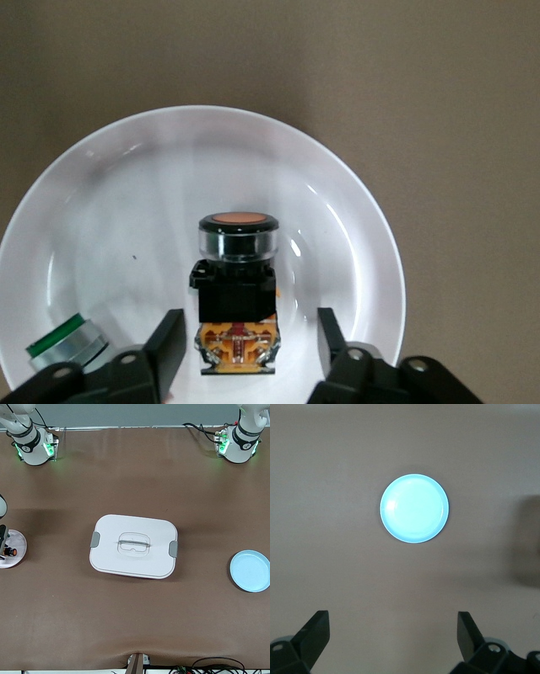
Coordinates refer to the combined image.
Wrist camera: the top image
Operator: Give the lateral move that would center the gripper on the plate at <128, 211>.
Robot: Left 5.8 centimeters
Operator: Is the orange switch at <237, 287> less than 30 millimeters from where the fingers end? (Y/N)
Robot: N
